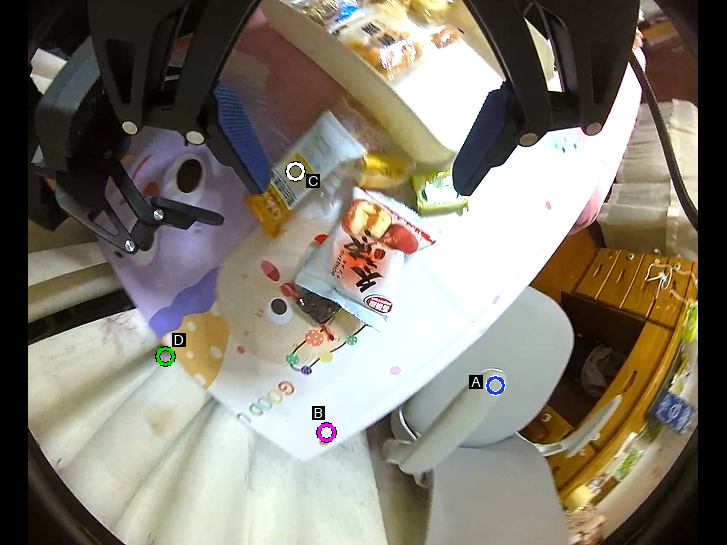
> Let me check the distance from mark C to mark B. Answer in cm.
32.1
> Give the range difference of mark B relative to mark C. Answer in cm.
7.8
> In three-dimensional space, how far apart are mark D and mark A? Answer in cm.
44.1
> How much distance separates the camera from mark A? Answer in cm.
27.4
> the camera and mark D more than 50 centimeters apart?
no
